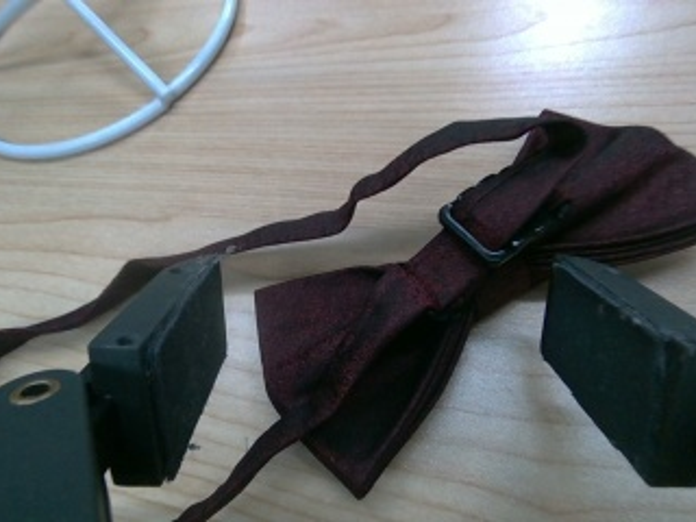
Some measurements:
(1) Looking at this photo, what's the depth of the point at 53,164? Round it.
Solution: 18 centimetres
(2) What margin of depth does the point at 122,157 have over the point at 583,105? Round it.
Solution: 3 centimetres
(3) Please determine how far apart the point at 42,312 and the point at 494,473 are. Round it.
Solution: 15 centimetres
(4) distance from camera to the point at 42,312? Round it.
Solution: 15 centimetres
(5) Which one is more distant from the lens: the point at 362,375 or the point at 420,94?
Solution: the point at 420,94
